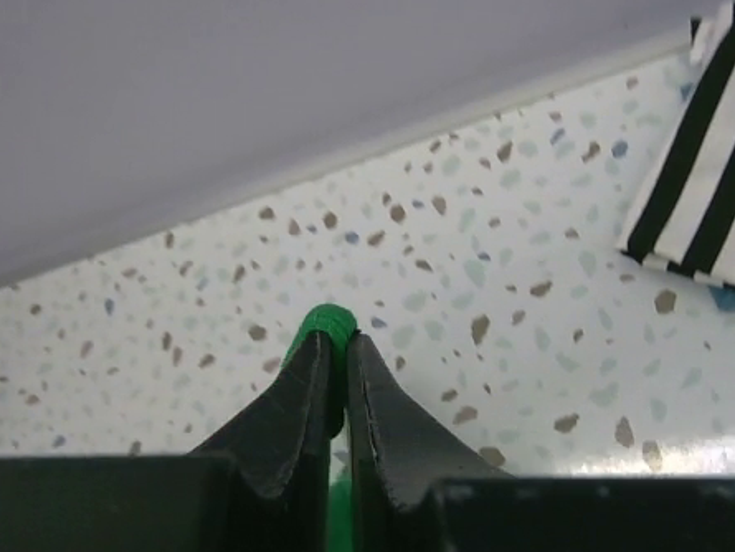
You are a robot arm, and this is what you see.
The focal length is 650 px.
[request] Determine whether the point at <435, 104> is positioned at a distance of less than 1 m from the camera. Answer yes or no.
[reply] yes
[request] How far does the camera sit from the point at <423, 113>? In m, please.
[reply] 0.632
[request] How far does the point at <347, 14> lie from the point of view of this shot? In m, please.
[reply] 0.525
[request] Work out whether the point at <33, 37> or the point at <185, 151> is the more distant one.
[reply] point at <185, 151>
